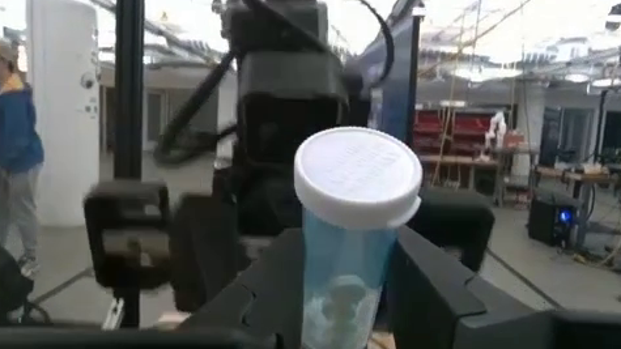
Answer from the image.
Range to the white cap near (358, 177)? About 8.6 cm.
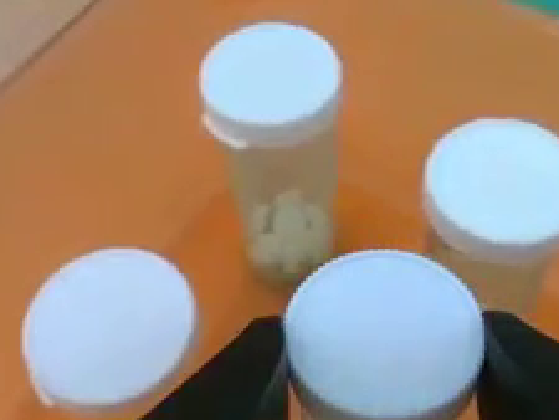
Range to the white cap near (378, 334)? About 10.2 cm.
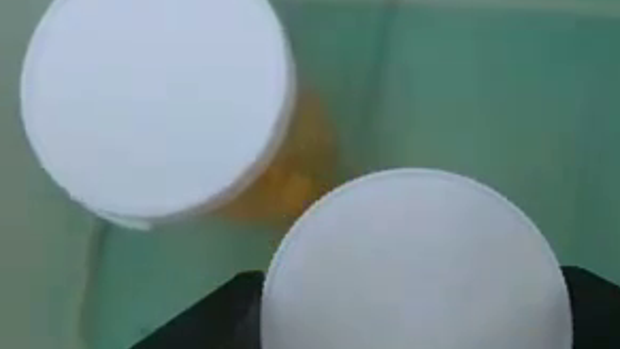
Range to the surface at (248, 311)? About 9.1 cm.
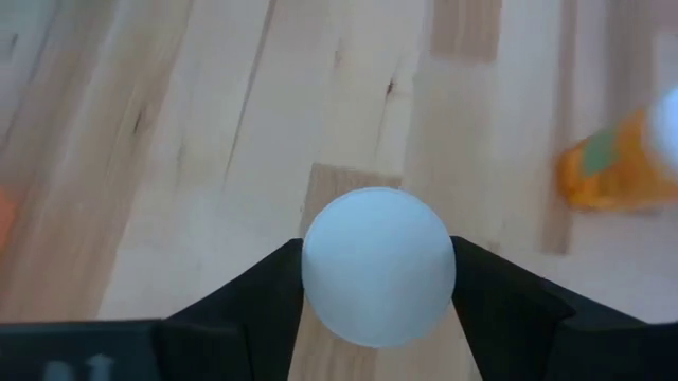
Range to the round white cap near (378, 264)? About 9.5 cm.
